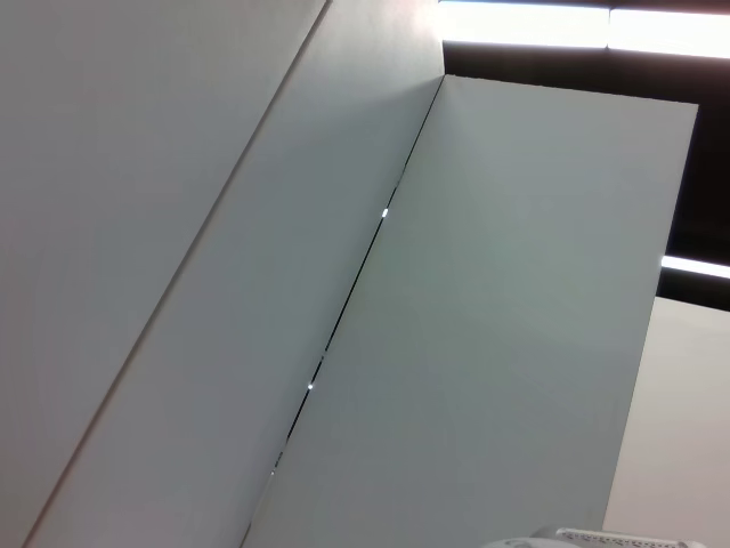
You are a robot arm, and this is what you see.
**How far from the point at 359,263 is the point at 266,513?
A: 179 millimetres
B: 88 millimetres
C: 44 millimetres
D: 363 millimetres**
D

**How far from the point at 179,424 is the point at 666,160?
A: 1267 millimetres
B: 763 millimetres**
B

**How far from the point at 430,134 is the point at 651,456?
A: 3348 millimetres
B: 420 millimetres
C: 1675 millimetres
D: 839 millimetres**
C

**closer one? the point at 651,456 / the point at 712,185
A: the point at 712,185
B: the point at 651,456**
B

